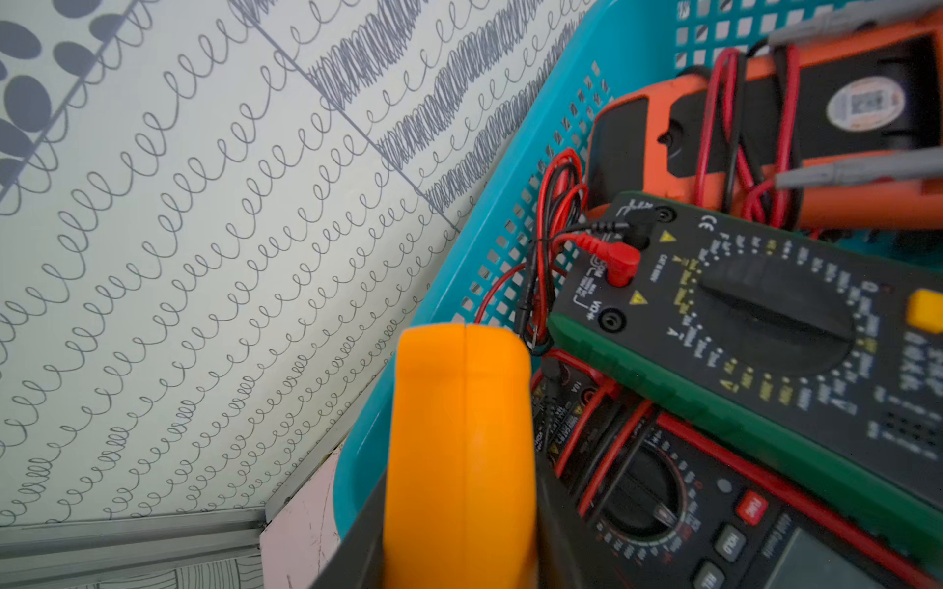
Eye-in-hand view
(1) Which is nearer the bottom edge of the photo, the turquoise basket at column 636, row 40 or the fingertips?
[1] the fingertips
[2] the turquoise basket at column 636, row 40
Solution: [1] the fingertips
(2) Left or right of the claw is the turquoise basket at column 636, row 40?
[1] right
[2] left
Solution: [1] right
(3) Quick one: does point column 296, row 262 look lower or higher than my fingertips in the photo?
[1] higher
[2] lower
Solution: [1] higher
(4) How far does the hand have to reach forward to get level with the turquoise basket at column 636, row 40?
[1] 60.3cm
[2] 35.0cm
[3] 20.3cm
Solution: [3] 20.3cm
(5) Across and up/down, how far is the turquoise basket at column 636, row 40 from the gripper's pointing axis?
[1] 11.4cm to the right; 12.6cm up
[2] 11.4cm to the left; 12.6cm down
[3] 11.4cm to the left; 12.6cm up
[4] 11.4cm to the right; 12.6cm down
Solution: [1] 11.4cm to the right; 12.6cm up
